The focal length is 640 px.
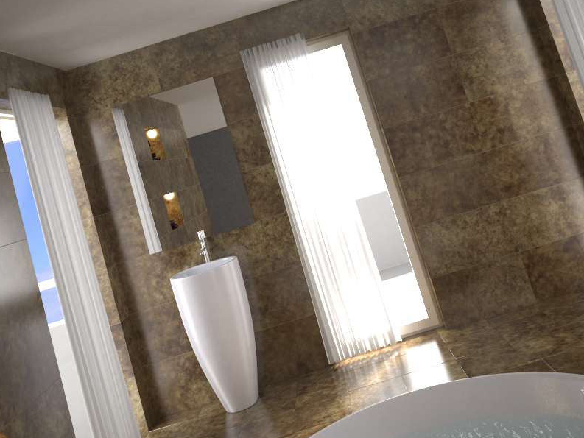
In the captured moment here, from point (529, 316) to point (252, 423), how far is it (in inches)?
73.6

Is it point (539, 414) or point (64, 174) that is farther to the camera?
point (64, 174)

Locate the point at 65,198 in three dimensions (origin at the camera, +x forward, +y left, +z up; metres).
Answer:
(3.90, 1.37, 0.13)

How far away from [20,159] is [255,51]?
1.76 m

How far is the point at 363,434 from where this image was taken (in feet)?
10.5

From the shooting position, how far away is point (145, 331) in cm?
469

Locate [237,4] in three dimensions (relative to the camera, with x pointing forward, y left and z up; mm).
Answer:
(4045, 364, 1404)

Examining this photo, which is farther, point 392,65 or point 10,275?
point 392,65

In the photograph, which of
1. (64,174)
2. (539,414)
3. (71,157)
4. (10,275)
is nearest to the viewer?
(539,414)

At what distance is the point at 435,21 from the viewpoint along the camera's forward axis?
4.37 m

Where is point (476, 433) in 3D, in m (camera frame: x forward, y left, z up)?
(3.00, -0.79, -0.89)

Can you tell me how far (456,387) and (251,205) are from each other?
1.91 metres

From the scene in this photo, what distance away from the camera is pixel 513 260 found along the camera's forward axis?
4.54 meters

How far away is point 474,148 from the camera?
4467 millimetres

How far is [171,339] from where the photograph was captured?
15.4 ft

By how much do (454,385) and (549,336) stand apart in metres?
1.05

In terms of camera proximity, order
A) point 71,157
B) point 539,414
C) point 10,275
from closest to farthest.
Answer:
point 539,414
point 10,275
point 71,157

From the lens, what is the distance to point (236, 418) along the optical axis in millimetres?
4286

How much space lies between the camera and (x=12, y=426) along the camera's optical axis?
9.73ft

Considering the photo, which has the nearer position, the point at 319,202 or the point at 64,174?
the point at 64,174

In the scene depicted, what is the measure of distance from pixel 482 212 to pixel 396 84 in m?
1.06

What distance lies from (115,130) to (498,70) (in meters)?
2.77

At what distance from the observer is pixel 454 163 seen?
448 cm
